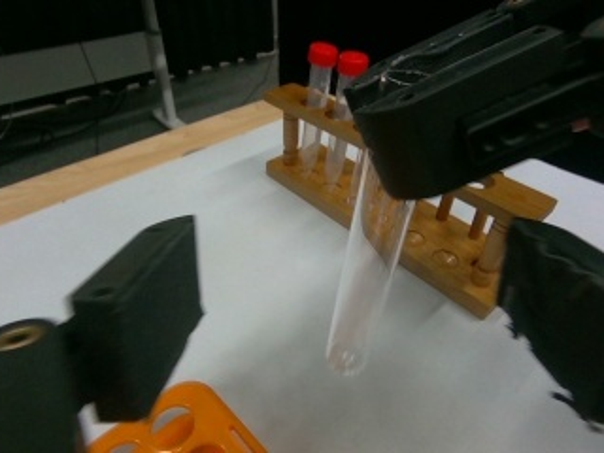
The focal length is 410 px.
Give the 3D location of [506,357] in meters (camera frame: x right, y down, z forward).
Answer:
(0.129, 0.082, 0.253)

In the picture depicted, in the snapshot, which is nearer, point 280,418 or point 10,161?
point 280,418

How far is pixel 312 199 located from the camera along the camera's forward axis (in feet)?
1.213

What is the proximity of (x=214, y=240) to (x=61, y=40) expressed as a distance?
184.5 cm

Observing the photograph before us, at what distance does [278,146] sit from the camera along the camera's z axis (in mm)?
459

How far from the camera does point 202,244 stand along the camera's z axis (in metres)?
0.332

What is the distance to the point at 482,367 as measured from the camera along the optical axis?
248 millimetres

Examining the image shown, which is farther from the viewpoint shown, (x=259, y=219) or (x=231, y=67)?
(x=231, y=67)

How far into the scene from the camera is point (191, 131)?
52.6 centimetres

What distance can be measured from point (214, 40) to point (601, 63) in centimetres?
257.2

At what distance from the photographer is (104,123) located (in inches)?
74.17

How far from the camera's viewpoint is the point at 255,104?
23.39 inches

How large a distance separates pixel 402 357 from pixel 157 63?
5.734 ft

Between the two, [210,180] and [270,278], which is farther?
[210,180]

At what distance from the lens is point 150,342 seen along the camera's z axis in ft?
0.248

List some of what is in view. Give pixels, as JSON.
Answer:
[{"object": "clear uncapped glass test tube", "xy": [367, 274]}]

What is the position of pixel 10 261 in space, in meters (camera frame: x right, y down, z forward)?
(-0.220, 0.026, 0.313)

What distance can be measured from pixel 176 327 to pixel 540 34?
0.300ft
